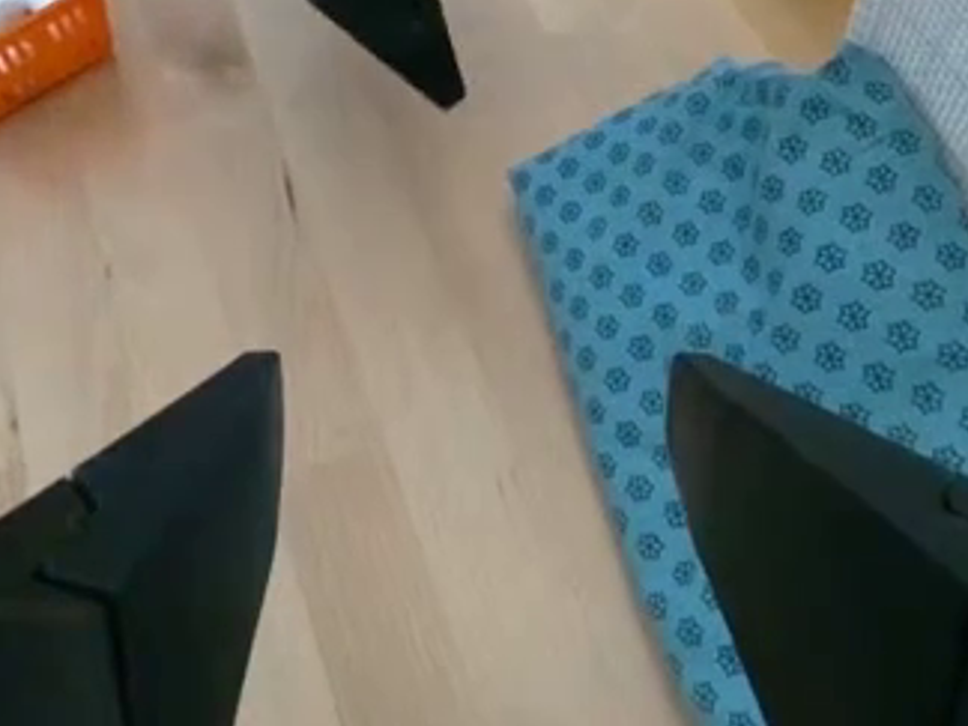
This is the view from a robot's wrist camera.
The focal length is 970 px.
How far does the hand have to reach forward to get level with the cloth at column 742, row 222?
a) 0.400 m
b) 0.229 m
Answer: b
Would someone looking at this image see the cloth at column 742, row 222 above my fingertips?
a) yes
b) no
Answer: a
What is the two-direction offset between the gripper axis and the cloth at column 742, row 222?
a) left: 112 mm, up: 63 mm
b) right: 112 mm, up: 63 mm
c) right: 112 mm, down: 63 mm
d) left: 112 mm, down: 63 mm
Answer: c
